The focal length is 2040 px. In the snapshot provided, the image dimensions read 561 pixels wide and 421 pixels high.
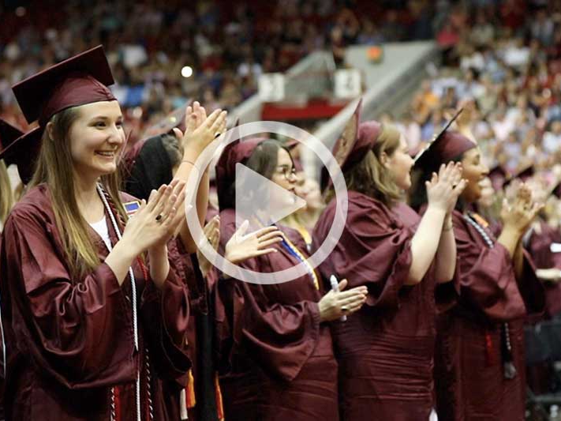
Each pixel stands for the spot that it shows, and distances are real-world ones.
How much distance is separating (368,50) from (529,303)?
28.2 metres

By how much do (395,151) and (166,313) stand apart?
358cm

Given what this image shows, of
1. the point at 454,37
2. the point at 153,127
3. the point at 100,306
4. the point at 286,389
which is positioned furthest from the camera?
the point at 454,37

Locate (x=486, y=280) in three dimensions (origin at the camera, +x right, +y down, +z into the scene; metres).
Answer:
(1.09, 0.37, 10.80)

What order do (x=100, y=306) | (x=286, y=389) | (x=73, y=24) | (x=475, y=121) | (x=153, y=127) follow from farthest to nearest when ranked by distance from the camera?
(x=73, y=24) → (x=475, y=121) → (x=153, y=127) → (x=286, y=389) → (x=100, y=306)

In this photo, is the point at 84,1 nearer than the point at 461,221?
No

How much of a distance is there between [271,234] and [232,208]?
4.66ft

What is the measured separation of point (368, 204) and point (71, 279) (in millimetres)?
3426

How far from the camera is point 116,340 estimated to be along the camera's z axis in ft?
21.0

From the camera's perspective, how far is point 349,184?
32.7 feet

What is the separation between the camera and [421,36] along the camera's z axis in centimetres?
4014

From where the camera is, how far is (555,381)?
610 inches

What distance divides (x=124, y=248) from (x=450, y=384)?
4809 millimetres

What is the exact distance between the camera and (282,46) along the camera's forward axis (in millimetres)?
41407

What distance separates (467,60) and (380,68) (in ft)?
15.9

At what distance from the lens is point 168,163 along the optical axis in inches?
349

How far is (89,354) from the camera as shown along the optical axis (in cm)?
614

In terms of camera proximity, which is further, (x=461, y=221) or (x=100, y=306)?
(x=461, y=221)

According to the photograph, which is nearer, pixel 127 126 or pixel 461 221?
pixel 461 221

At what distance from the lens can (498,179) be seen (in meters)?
16.1

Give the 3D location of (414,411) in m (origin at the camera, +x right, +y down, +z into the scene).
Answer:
(0.62, 0.93, 9.52)

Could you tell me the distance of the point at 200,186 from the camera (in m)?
7.73

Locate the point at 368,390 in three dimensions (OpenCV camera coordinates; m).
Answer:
(0.41, 0.83, 9.48)
